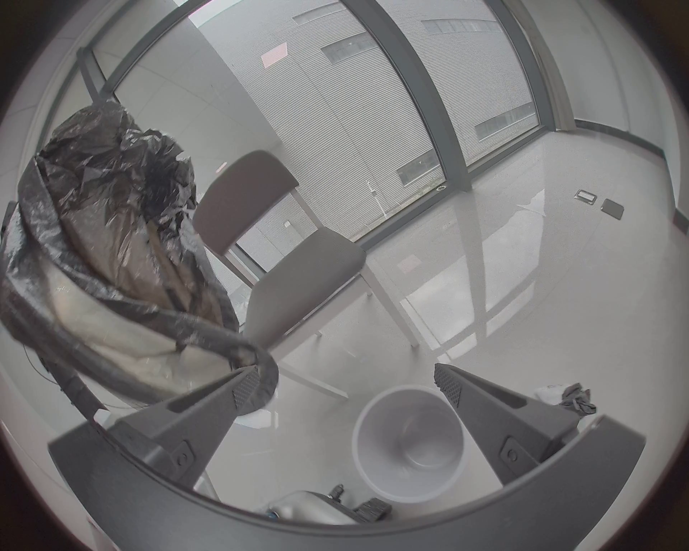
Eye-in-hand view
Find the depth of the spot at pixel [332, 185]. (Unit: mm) ~1032 millimeters.
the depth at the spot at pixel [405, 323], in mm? ~544 millimeters.
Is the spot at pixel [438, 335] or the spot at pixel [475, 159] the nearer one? The spot at pixel [438, 335].
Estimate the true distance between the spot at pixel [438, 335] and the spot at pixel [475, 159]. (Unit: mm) ~1359 millimeters.
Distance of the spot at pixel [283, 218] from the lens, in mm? ~1065 millimeters.
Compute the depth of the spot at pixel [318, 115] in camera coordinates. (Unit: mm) ~808 millimeters.
